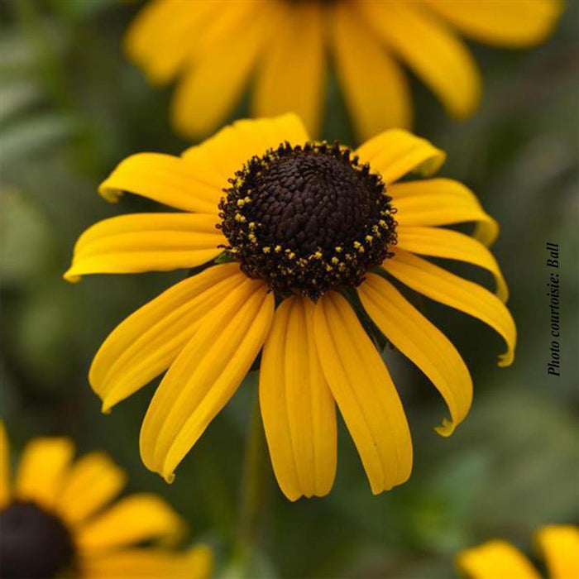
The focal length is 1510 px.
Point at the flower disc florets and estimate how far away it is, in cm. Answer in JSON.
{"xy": [308, 218], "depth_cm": 17.1}
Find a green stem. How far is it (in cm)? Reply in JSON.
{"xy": [251, 491], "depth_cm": 19.8}
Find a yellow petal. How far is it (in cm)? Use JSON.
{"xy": [363, 393], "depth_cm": 16.6}
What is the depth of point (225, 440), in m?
0.257
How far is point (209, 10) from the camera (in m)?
0.250
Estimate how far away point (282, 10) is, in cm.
25.6
